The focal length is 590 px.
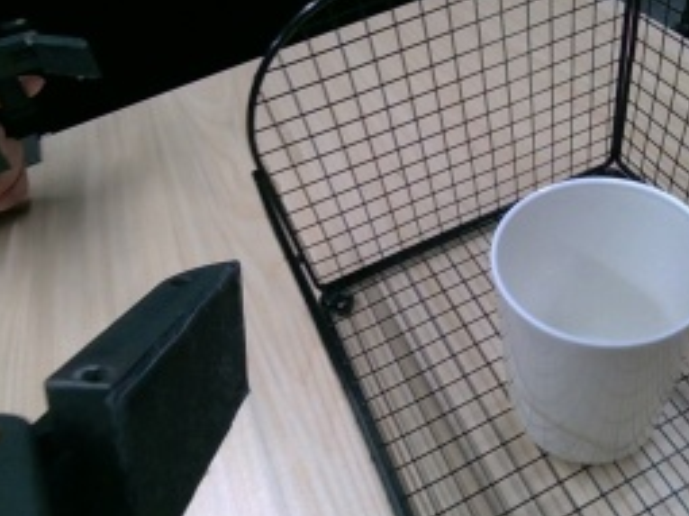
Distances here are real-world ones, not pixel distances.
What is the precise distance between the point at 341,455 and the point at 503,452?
0.076 m

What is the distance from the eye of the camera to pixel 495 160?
1.258 ft

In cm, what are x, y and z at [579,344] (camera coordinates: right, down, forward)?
(6.9, 2.5, 16.5)

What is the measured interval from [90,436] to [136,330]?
0.046 feet

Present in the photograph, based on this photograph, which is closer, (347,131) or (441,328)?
(441,328)

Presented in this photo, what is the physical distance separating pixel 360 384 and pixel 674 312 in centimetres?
15.2

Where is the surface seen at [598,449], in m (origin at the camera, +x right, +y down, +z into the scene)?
(0.100, 0.075, 0.221)

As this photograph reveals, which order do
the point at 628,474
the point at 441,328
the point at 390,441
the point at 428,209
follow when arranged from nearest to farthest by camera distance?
1. the point at 628,474
2. the point at 390,441
3. the point at 441,328
4. the point at 428,209

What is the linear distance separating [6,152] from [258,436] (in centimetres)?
28.3

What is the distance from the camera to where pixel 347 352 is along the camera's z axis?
313mm

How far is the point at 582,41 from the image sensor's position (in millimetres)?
444

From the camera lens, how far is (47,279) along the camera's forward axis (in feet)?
1.359

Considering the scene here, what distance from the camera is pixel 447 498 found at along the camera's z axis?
0.829 ft

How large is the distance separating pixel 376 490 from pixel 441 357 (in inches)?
2.81

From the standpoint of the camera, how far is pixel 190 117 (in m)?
0.508

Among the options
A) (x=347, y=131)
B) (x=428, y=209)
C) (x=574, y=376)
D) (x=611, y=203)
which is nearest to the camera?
(x=574, y=376)

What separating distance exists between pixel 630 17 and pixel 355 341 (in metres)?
0.220

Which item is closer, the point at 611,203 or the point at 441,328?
the point at 611,203

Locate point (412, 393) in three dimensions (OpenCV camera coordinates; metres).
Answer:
(0.034, 0.067, 0.289)

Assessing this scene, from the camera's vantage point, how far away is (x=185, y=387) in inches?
3.01

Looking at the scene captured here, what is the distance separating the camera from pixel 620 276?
227 millimetres

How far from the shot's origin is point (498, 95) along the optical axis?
1.409ft
